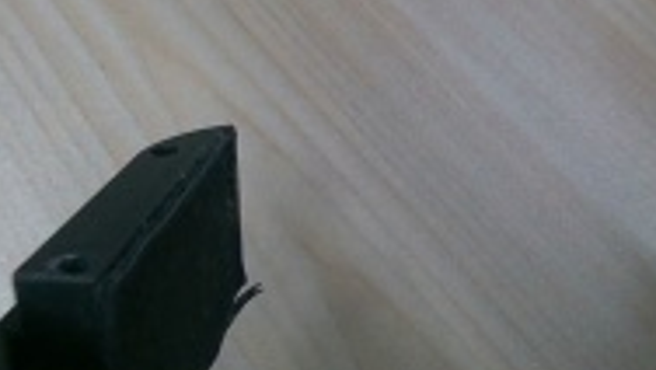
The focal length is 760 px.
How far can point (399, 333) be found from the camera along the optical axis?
11.6 cm

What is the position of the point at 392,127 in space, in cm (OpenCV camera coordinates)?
(1.1, -1.0, 12.7)

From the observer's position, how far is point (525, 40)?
0.424 ft

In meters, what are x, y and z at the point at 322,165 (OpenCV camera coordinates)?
(0.000, -0.003, 0.126)

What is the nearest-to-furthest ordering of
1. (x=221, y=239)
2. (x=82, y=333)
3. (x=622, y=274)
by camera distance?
(x=82, y=333)
(x=221, y=239)
(x=622, y=274)

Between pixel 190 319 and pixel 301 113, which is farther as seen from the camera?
pixel 301 113

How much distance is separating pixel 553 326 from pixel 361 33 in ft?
0.194

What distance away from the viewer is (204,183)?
85 mm

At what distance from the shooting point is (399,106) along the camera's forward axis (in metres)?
0.128

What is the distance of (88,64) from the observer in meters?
0.136

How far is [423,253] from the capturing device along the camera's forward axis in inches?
4.70

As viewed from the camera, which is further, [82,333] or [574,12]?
[574,12]

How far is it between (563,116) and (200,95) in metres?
0.062

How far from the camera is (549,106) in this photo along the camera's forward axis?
125mm

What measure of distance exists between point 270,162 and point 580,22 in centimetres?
6.0

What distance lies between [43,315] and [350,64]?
2.99 inches

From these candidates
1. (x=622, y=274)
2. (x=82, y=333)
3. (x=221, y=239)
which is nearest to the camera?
(x=82, y=333)

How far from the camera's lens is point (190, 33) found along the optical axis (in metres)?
0.136

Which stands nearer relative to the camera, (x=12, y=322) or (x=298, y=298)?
(x=12, y=322)

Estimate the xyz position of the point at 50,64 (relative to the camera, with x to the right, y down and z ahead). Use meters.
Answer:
(-0.047, -0.021, 0.137)

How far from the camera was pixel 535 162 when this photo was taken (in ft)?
0.401

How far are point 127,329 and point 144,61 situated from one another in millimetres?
76
